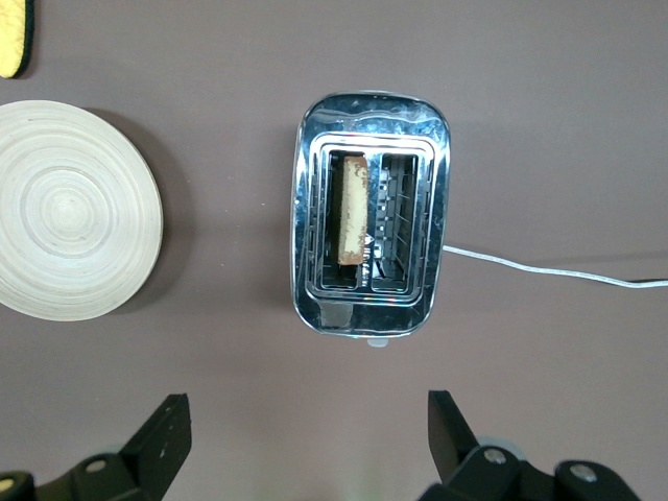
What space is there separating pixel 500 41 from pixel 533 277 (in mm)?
333

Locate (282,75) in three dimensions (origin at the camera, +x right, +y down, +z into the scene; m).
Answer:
(-0.074, -0.240, 0.547)

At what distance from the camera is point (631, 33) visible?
0.530m

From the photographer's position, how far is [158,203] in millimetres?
539

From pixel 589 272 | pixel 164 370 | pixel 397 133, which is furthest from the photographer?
pixel 164 370

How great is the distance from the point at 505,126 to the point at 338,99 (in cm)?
28.9

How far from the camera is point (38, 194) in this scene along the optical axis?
0.570 metres

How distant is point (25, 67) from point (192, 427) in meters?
0.581

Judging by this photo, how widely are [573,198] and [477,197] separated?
13.8cm

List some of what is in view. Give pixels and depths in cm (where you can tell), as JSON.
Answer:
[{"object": "toaster", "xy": [371, 240]}, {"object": "plate", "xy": [74, 209], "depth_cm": 57.5}, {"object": "toast", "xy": [352, 209], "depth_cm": 36.1}]

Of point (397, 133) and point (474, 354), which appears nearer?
point (397, 133)

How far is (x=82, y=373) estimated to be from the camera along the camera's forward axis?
0.638 m

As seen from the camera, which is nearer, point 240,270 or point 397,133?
point 397,133

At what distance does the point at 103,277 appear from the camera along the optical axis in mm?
581

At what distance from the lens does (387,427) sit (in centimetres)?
64.7

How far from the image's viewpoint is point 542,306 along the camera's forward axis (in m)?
0.604

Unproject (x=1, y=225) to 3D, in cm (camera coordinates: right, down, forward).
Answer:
(-47.9, -3.7, 57.2)

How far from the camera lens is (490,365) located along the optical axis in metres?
0.624
